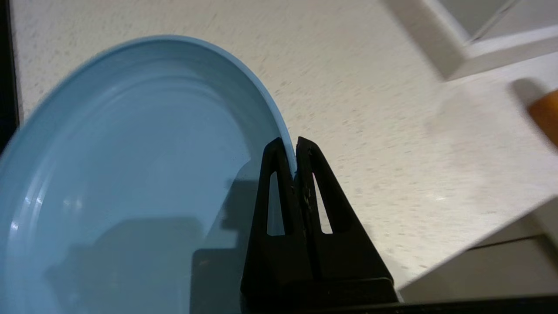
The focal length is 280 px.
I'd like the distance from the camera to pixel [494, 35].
Looks like 30.9 cm.
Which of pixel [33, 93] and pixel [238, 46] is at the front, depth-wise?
The closer one is pixel [33, 93].
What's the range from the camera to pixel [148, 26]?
30.6 cm from the camera.
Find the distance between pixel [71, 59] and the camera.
27.6 cm.
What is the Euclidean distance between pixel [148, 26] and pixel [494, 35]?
I'd say 37.9 cm.
